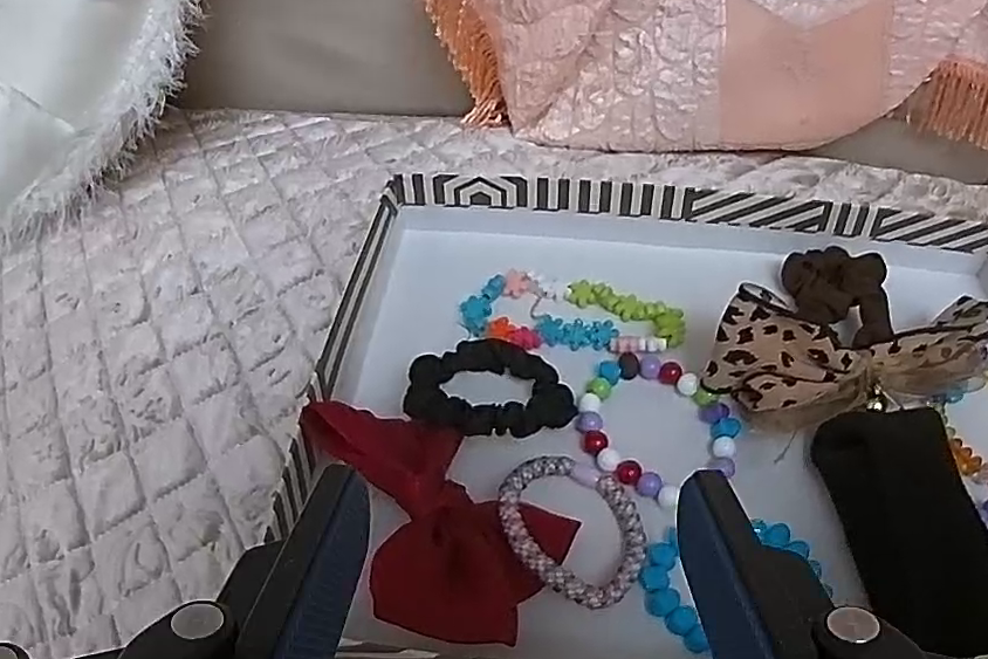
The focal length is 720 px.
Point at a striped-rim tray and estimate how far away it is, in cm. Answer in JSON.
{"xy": [646, 197], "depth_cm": 34.5}
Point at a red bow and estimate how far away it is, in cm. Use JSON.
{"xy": [437, 531], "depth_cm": 23.2}
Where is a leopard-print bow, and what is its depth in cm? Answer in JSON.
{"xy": [776, 356], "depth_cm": 27.2}
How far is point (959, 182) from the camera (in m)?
0.42
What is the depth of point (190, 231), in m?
0.39
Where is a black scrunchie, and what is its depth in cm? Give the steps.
Position in the image: (424, 390)
Opposite edges: (407, 385), (571, 390)
Apparent size = √((571 − 407)² + (390 − 385)²) = 164 px
True size ≈ 6.6 cm
Distance = focal length × true size ÷ apparent size = 720 × 6.6 ÷ 164 = 29.0 cm
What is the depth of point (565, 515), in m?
0.26
